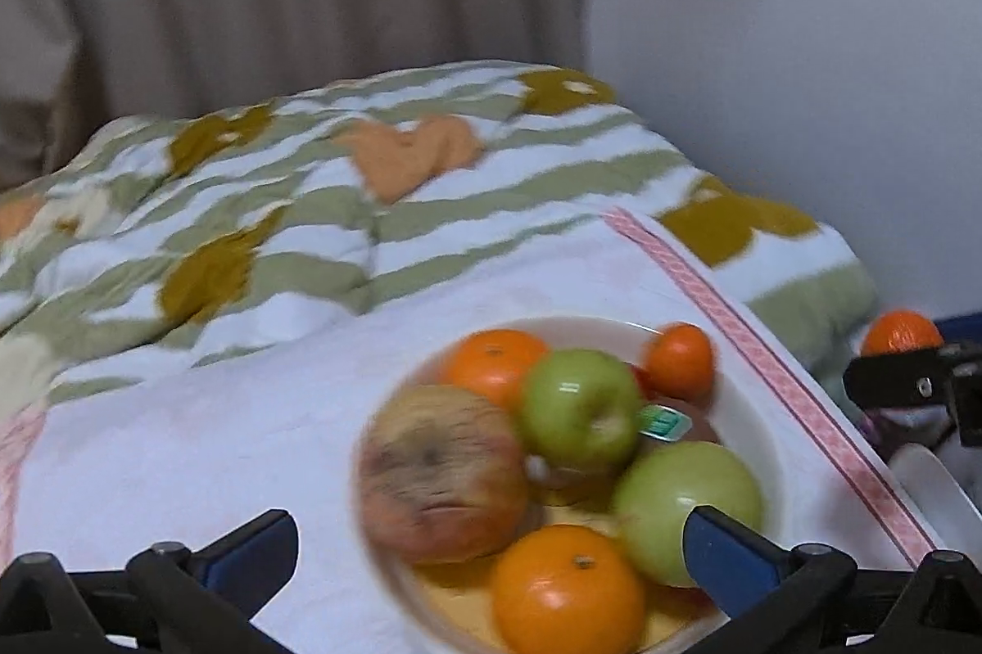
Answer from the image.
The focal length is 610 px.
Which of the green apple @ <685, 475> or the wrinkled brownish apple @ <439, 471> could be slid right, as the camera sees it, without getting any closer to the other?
the green apple

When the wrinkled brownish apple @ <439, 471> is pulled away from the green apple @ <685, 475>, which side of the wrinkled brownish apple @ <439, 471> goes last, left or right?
right

